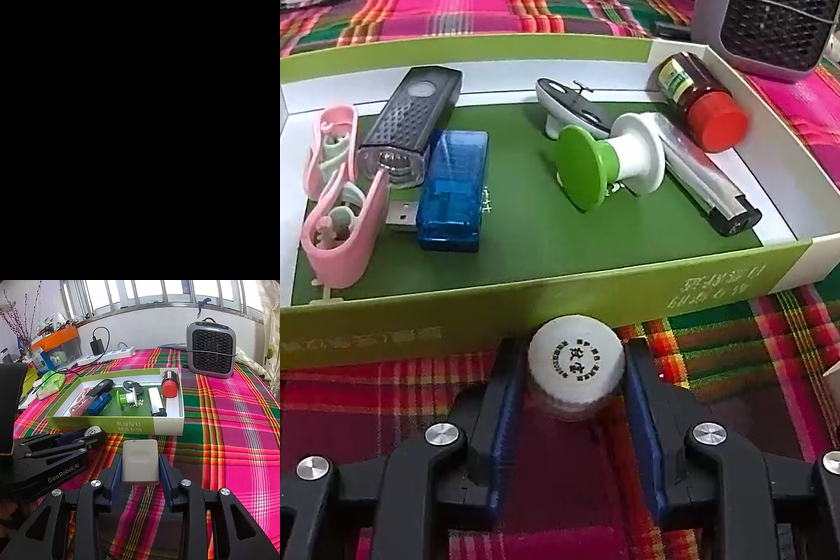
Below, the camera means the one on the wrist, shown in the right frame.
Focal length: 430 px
[request] Please tell me whether the pink clip @ (337, 212) or the green-and-white box @ (502, 304) is farther from the camera.
[reply] The pink clip lies farther out.
[request] Please report the distance between the lens and the white printed cap @ (577, 360). Give it in cm.
[reply] About 11.1 cm.
[request] Does the white printed cap @ (577, 360) stretch wider than 6 cm? True or false?
[reply] False
